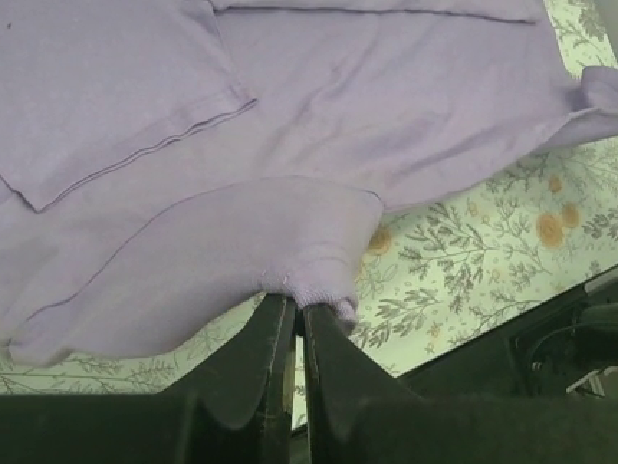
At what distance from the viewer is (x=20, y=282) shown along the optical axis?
336 millimetres

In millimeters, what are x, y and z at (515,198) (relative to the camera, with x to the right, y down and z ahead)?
(212, -34, 581)

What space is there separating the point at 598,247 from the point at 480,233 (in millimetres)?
176

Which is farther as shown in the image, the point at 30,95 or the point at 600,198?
the point at 600,198

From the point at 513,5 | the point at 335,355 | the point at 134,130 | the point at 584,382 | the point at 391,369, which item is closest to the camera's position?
the point at 335,355

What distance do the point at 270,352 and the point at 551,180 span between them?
586mm

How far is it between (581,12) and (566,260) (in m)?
0.328

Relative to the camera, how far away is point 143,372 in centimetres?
38.0

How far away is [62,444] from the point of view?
3.2cm

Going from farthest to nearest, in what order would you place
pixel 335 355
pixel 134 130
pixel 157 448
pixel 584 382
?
1. pixel 584 382
2. pixel 134 130
3. pixel 335 355
4. pixel 157 448

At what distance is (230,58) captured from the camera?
1.488ft

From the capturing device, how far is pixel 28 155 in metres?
0.370

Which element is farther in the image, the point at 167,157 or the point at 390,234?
the point at 390,234

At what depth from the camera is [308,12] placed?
0.499 m

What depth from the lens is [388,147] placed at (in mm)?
509

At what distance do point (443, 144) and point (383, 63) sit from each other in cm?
9.4

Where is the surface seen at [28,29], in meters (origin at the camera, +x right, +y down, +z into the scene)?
(-0.195, -0.140, 0.384)

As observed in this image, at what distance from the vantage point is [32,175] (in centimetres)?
36.9

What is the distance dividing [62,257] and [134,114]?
12.0 centimetres

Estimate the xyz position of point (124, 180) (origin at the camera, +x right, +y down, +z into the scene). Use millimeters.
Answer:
(-131, -37, 398)

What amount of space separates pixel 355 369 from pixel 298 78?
420 millimetres

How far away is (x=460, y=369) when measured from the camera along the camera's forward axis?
0.506 meters

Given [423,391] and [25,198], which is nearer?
[25,198]
